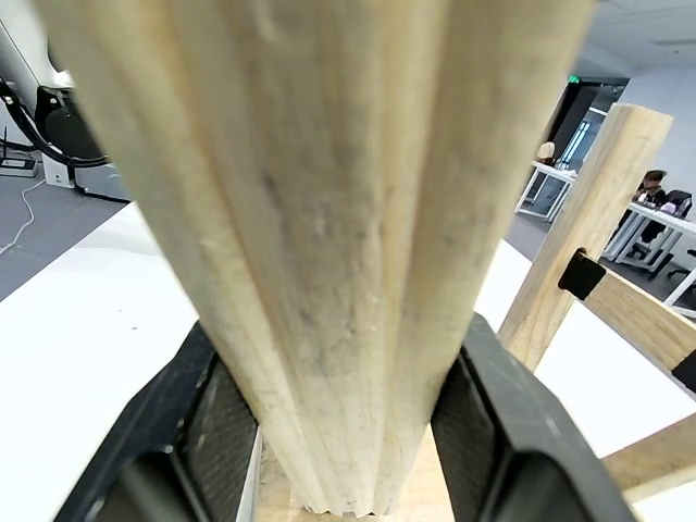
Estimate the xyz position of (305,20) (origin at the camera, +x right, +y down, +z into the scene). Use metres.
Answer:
(-0.004, -0.026, 0.033)

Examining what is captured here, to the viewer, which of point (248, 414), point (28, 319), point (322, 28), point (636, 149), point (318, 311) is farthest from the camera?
point (28, 319)

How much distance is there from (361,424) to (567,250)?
0.21 meters

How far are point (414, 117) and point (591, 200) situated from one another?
0.22 m

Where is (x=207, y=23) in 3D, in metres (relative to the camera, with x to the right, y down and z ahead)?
(-0.014, -0.027, 0.034)

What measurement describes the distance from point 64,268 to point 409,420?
14.92 inches

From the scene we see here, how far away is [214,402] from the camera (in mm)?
60

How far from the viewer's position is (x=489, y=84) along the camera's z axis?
1.43 inches

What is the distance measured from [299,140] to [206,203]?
0.01 m

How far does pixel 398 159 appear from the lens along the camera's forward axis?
1.60 inches

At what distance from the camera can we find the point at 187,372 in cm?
6.1

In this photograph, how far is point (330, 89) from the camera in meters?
0.04

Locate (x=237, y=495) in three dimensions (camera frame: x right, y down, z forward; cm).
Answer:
(-2.2, 4.5, 6.9)

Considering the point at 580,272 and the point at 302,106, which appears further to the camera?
the point at 580,272

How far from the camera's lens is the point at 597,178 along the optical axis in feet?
0.65

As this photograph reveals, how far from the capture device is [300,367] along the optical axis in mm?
60

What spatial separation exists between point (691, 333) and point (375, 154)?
0.690ft

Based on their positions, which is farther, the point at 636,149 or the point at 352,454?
the point at 636,149

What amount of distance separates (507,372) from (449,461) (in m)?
0.03

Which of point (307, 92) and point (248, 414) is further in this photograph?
point (248, 414)

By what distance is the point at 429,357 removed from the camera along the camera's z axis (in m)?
0.06

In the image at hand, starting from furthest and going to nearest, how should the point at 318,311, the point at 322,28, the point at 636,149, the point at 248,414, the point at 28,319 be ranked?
the point at 28,319 > the point at 636,149 > the point at 248,414 > the point at 318,311 > the point at 322,28

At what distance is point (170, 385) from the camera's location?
59 millimetres
